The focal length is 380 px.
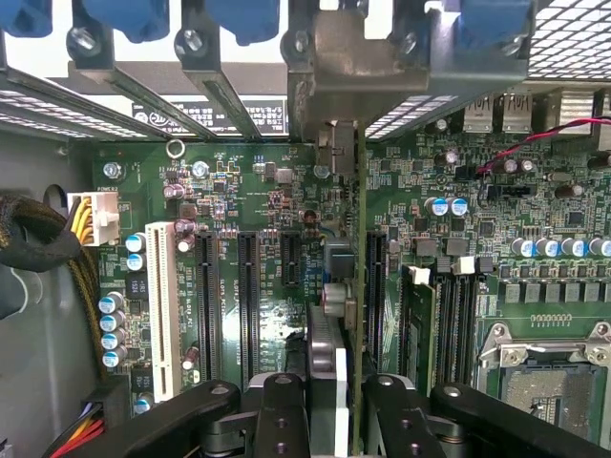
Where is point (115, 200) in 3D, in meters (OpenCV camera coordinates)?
(-0.089, -0.015, 0.176)

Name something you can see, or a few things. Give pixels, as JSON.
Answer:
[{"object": "upright gpu", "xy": [359, 239]}]

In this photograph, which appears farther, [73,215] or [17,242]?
[73,215]

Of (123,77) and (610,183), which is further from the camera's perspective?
(610,183)

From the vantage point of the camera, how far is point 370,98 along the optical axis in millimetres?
79

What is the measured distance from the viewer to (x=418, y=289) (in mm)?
172

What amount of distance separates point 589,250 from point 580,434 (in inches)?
3.96

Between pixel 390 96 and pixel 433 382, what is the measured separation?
0.536 feet

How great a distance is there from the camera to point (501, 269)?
19.0 cm

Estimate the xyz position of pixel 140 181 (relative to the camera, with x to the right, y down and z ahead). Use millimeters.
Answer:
(-78, -25, 178)

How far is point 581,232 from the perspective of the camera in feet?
0.62

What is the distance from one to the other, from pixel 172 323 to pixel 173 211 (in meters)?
0.05

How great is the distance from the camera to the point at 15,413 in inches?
5.50

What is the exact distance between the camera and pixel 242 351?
0.619ft

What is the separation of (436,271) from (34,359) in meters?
0.17

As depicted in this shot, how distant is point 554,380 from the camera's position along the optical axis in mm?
196

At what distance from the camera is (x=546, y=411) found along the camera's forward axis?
19.8 cm

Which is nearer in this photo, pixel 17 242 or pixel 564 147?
pixel 17 242
